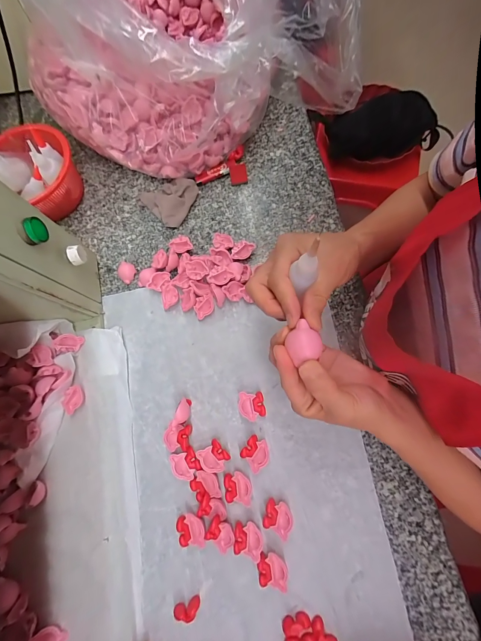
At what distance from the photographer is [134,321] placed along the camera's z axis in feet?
1.394

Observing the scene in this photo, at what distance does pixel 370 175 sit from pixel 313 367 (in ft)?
2.320

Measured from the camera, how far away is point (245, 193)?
0.462 m

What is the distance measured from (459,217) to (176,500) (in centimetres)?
41.8

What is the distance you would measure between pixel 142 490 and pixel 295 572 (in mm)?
206

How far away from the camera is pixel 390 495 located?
33.9 cm

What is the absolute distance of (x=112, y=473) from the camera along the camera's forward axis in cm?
37.2

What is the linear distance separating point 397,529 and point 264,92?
2.040ft

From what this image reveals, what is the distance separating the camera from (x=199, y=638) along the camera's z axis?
0.328m

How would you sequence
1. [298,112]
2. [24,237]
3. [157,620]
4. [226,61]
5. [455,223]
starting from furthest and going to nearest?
1. [298,112]
2. [226,61]
3. [157,620]
4. [24,237]
5. [455,223]

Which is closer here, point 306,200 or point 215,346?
point 215,346

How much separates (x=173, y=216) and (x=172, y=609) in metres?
0.520

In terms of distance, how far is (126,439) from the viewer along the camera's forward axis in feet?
1.263

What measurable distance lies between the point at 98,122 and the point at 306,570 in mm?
662

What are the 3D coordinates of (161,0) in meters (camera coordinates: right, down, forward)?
(-0.140, -0.564, 0.492)

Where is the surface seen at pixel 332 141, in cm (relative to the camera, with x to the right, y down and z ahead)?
(22.5, -43.9, 68.4)

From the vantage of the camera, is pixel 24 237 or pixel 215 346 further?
pixel 215 346

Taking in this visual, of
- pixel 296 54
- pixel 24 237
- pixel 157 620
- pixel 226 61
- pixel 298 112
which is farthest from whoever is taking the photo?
pixel 298 112

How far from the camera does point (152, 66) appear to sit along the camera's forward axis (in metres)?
0.361

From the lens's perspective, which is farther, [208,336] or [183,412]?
[208,336]

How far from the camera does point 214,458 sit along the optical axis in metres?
0.358

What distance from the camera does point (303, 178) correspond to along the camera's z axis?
1.504 feet

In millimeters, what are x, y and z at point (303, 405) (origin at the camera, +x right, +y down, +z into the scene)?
(56, 76, 249)
